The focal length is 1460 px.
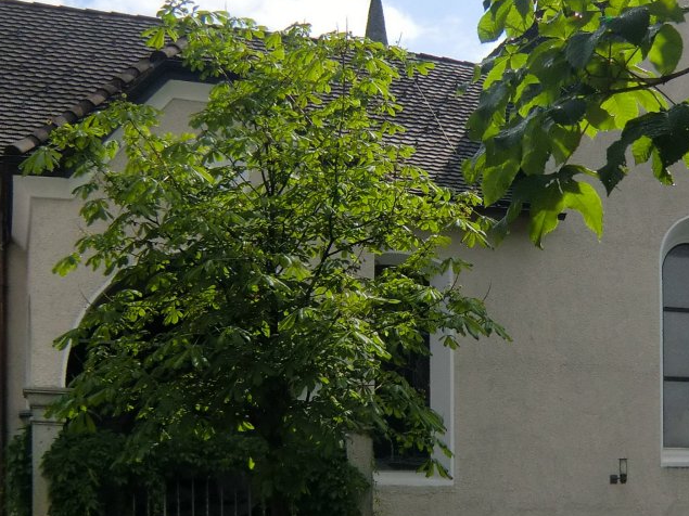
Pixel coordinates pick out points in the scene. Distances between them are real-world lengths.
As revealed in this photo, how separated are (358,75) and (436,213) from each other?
1.24 metres

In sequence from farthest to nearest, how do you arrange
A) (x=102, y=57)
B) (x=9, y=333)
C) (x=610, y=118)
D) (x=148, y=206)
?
(x=102, y=57) → (x=9, y=333) → (x=148, y=206) → (x=610, y=118)

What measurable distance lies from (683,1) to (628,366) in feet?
14.5

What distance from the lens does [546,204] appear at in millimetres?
4071

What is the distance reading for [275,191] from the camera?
11110 millimetres

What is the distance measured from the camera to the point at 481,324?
11.5 metres

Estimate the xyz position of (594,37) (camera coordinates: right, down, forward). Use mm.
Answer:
(631, -558, 3650)

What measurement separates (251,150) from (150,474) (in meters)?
3.85

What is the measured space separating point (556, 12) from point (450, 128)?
13.8 m

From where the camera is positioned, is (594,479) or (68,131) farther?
(594,479)

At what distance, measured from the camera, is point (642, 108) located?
4.18 meters

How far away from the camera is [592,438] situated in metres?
17.1

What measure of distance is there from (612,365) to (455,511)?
2.68 metres

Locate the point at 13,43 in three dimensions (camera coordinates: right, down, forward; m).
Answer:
(-4.28, -2.77, 18.86)

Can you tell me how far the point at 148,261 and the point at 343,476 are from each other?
408cm

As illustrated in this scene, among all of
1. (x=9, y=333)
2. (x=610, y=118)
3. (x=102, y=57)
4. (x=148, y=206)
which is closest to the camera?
(x=610, y=118)

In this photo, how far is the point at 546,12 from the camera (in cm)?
460

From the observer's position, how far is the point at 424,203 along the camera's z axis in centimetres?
1124

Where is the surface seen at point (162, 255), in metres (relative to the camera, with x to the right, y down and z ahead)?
(-1.34, -0.02, 10.84)

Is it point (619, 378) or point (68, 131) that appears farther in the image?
point (619, 378)

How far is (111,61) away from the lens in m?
18.9

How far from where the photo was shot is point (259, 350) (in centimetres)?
1054

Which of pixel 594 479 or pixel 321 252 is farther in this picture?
pixel 594 479
